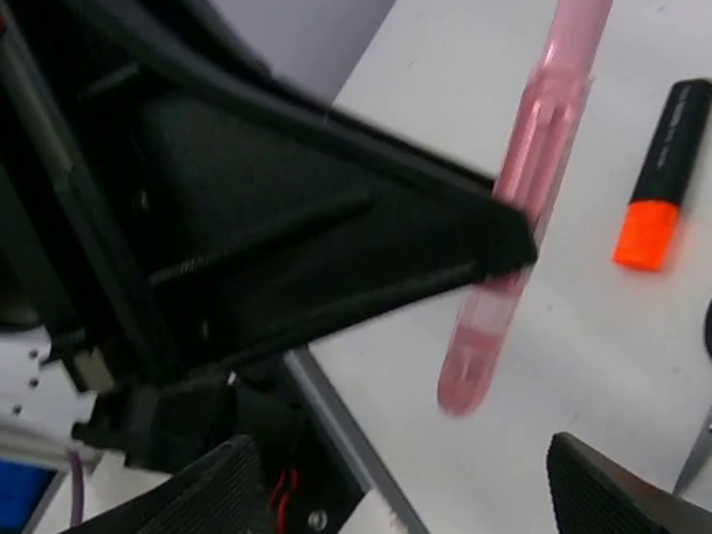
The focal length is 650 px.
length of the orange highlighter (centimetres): 10.5
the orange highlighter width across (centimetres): 2.4
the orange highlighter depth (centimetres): 32.9
